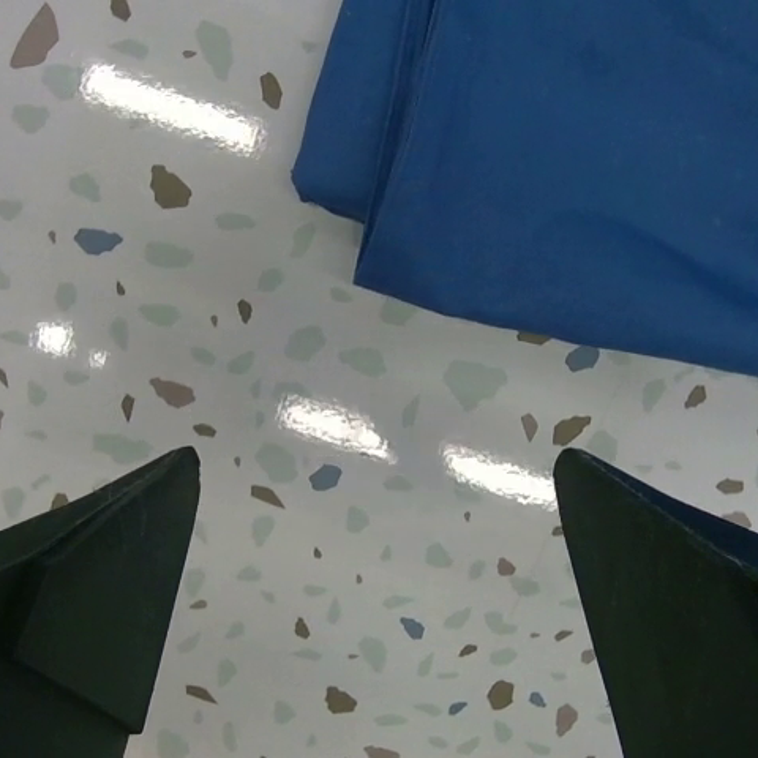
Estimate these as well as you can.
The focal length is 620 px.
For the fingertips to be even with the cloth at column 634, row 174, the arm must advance 12.0 centimetres.
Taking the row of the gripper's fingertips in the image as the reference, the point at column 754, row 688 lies below it.
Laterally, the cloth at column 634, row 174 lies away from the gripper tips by 9.2 centimetres to the right.
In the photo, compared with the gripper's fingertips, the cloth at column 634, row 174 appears higher.
